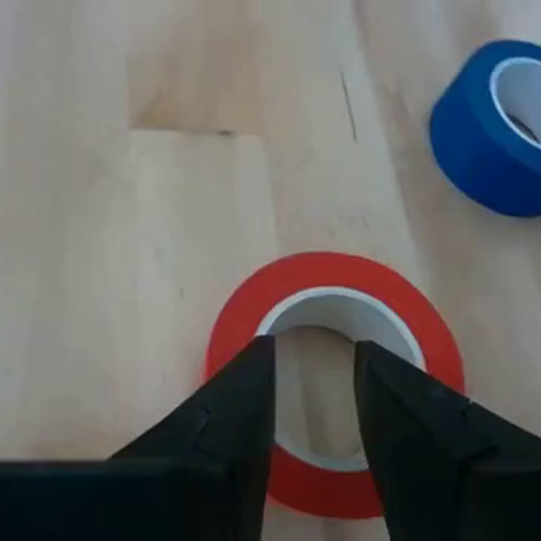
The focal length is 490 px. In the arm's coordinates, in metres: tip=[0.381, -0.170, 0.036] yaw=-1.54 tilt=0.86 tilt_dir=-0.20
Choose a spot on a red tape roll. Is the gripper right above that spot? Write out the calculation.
Red tape roll: at (328, 493)
Going straight down, the gripper lands at: (284, 388)
Gap right in the picture: about 0.005 m
Gap up in the picture: about -0.027 m
Picture right, in the arm's axes = (cos(yaw), sin(yaw)) = (cos(-1.54), sin(-1.54)) = (0.031, -1.000)
Picture up, in the arm's axes = (-sin(yaw), cos(yaw)) = (1.000, 0.031)
Move = gap right * picture right + gap up * picture up = 0.005 * (0.031, -1.000) + (-0.027) * (1.000, 0.031) = (-0.027, -0.006) m
Target = tip + move = (0.381, -0.170) + (-0.027, -0.006) = (0.354, -0.176) m
Length of the move = sqrt((-0.027)^2 + (-0.006)^2) = 0.028 m
Lined up (within 0.02 m)? 0.028 >= 0.02, so no
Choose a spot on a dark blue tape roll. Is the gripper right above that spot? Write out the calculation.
Dark blue tape roll: at (517, 172)
Going straight down, the gripper lands at: (284, 388)
Gap right in the picture: about 0.072 m
Gap up in the picture: about 0.068 m
Picture right, in the arm's axes = (cos(yaw), sin(yaw)) = (cos(-1.54), sin(-1.54)) = (0.031, -1.000)
Picture up, in the arm's axes = (-sin(yaw), cos(yaw)) = (1.000, 0.031)
Move = gap right * picture right + gap up * picture up = 0.072 * (0.031, -1.000) + 0.068 * (1.000, 0.031) = (0.070, -0.070) m
Target = tip + move = (0.381, -0.170) + (0.070, -0.070) = (0.451, -0.240) m
Length of the move = sqrt(0.070^2 + (-0.070)^2) = 0.099 m
Lined up (within 0.02 m)? 0.099 >= 0.02, so no
